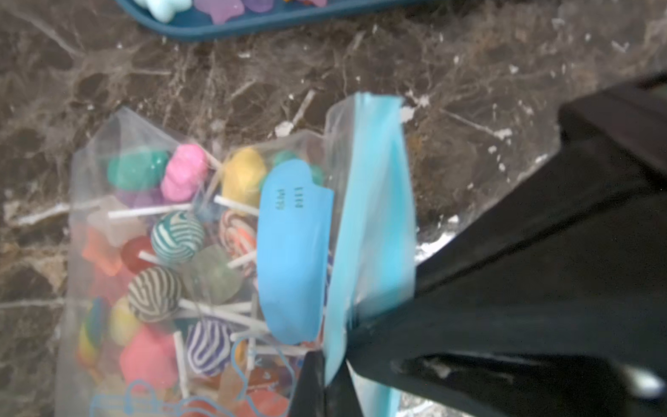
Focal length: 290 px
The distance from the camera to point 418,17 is 5.9 inches.
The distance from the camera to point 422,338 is 2.8 inches.
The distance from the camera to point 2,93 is 4.7 inches.
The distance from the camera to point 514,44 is 6.3 inches.
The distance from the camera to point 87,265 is 4.7 inches.
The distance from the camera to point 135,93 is 5.0 inches.
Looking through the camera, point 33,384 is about 4.7 inches away.
